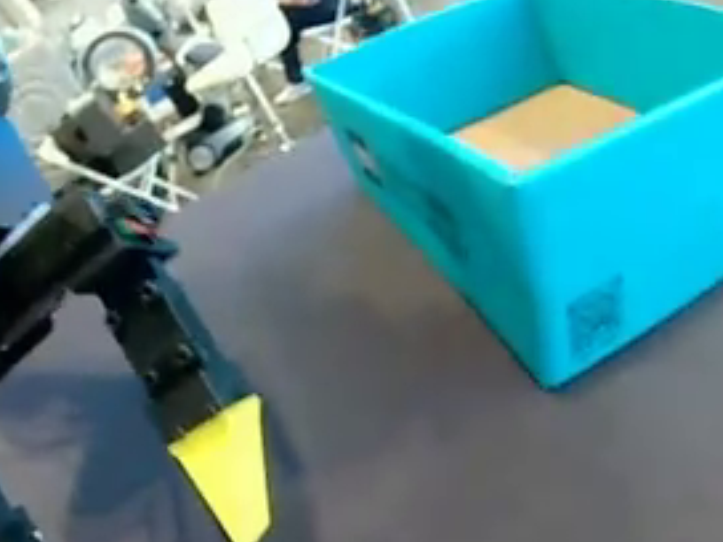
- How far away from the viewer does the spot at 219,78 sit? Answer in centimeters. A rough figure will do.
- The depth is 259 centimeters.
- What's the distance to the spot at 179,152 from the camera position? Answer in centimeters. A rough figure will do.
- The camera is 338 centimeters from the spot at 179,152.
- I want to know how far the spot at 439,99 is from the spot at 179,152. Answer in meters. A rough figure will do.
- Roughly 3.08 meters.
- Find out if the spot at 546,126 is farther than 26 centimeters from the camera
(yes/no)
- Yes.
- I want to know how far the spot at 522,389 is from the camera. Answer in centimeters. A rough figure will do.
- The depth is 33 centimeters.
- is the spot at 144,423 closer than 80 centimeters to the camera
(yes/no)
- Yes.
